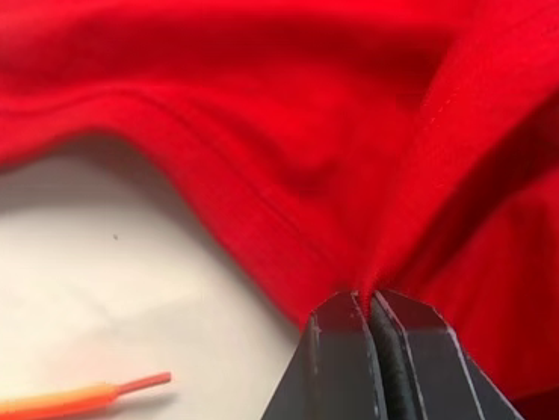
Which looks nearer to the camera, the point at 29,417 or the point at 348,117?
the point at 29,417

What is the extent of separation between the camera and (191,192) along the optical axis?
0.126m

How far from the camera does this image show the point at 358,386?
0.065 meters

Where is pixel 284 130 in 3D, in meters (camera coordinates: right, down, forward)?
(0.001, -0.018, 0.138)

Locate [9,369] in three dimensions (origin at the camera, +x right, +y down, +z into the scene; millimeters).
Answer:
(-51, 30, 111)

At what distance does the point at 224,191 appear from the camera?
126 mm

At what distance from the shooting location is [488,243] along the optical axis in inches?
4.53

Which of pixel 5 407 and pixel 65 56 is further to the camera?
pixel 65 56

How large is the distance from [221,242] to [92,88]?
0.161 feet

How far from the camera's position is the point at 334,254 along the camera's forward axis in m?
0.119

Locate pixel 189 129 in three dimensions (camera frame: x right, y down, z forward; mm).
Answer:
(-20, -17, 133)

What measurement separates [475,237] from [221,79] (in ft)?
0.235

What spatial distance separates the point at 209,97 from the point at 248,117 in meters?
0.011

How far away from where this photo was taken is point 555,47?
11.9 centimetres

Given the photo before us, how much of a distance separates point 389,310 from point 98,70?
0.315ft

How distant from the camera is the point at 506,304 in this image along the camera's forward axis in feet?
0.350

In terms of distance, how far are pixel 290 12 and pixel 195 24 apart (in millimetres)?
25

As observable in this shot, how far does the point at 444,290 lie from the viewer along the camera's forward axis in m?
0.113

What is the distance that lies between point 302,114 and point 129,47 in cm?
4.4

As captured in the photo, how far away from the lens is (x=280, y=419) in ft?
0.217
